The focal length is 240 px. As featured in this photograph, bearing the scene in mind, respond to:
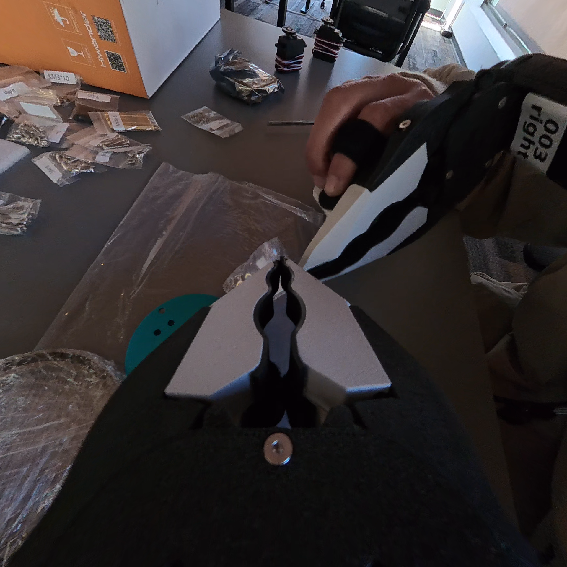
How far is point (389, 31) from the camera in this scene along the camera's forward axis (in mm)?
1572

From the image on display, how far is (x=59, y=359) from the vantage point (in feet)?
0.448

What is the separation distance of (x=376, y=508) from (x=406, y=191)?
0.515 ft

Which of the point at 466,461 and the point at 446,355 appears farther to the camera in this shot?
the point at 446,355

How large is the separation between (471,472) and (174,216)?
0.233 m

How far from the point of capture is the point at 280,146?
0.944ft

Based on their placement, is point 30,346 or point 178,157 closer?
point 30,346

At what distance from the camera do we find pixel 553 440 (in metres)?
0.239

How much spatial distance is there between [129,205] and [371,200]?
201mm

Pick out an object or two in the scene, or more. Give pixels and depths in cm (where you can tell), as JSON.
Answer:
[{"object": "thin rod", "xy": [291, 122], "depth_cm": 31.1}, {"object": "teal disc", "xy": [159, 322], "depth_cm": 16.2}, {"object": "large clear plastic sheet", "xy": [184, 239]}, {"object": "dark table", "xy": [214, 144], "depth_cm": 26.9}, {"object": "crinkled foil bag", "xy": [245, 76], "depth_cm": 31.2}]

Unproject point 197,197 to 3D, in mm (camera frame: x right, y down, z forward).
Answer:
(-82, -82, 227)

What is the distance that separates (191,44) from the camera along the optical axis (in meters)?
0.361

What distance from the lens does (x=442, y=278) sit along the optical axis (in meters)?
0.233

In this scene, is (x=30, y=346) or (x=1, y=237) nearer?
(x=30, y=346)

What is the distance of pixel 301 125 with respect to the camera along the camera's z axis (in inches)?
12.59

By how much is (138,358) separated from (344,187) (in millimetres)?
171

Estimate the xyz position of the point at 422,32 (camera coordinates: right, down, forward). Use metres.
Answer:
(2.009, -3.619, 3.432)

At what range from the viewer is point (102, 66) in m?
0.259
